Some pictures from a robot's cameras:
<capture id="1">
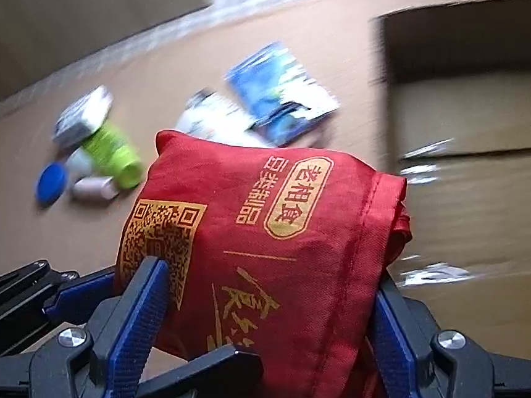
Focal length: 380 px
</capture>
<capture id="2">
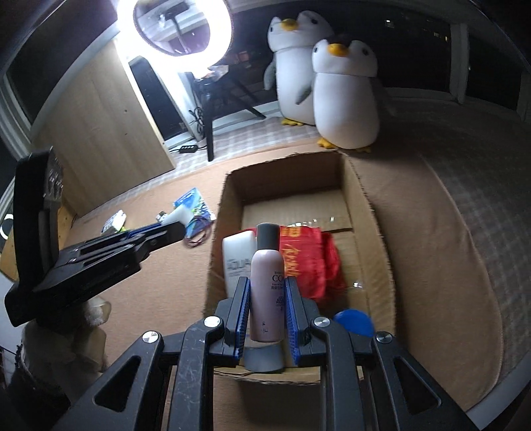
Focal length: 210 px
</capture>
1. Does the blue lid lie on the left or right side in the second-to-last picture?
left
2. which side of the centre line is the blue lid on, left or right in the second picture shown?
right
